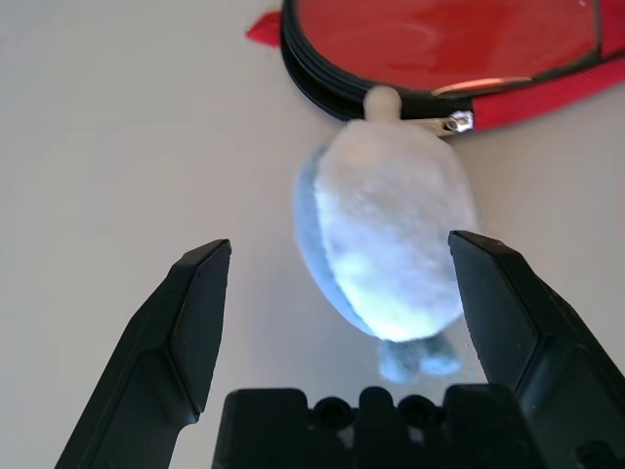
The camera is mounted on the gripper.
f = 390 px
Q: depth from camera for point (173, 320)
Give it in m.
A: Estimated at 0.082 m.
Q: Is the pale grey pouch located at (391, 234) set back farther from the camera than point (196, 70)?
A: no
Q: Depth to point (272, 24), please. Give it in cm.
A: That's 25.1 cm.
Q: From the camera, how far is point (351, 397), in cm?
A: That's 17.8 cm.
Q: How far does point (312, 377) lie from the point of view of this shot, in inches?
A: Estimated at 7.3 in.
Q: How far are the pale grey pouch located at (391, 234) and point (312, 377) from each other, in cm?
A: roughly 9.0 cm
